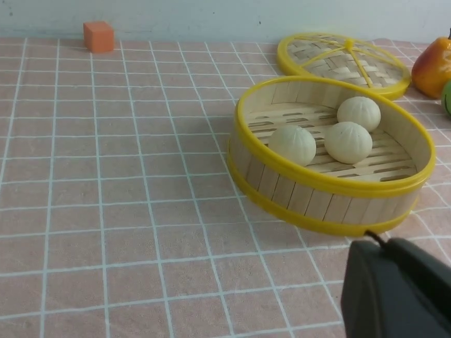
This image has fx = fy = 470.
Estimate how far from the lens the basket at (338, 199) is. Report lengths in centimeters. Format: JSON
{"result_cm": 43.8}
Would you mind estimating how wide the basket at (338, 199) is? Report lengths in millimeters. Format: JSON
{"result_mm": 201}
